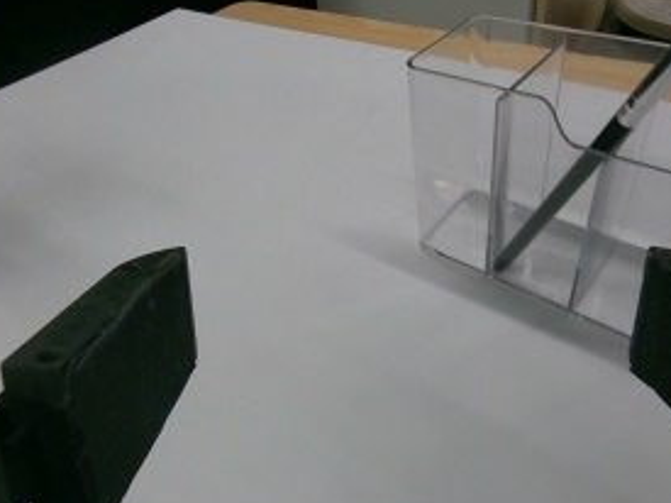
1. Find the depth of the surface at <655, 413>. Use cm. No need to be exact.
Its depth is about 19 centimetres.
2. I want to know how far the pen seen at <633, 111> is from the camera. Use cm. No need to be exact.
It's roughly 19 centimetres from the lens.
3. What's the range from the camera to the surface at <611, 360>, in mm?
The depth is 213 millimetres.
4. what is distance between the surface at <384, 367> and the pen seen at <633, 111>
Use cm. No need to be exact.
14 centimetres
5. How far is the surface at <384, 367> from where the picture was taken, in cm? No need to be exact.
It's about 23 centimetres away.
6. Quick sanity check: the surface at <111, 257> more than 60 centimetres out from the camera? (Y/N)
N
